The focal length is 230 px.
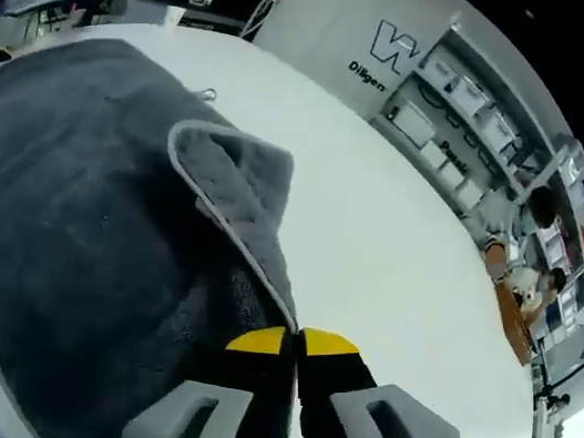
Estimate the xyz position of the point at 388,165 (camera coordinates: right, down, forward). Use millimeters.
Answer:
(264, -145, 590)

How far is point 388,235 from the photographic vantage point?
33.5 centimetres

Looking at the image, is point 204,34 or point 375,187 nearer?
point 375,187

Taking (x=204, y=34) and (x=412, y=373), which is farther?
(x=204, y=34)

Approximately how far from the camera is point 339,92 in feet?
7.503

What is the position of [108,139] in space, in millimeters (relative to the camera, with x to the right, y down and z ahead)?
(-163, -72, 151)

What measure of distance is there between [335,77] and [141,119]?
101.39 inches

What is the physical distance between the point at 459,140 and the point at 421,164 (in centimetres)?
65.1

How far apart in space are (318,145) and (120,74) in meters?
0.356

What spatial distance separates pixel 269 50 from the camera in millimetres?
2182

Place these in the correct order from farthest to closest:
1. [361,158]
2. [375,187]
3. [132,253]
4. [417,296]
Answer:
1. [361,158]
2. [375,187]
3. [417,296]
4. [132,253]

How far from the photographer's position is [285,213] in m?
0.237

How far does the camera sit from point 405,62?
181.9cm

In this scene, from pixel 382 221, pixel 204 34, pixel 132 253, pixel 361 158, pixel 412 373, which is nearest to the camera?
pixel 132 253

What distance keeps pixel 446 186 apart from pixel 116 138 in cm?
233.9

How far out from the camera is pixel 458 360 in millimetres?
243

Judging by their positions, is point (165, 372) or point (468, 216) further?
point (468, 216)

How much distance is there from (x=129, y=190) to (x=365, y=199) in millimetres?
327

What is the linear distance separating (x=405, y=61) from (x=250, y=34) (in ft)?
5.676

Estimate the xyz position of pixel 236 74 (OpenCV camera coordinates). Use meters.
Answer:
(-0.123, -0.326, 0.445)

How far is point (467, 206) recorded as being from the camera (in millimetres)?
1837

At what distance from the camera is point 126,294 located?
10.2 cm

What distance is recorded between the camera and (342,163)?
1.338 ft
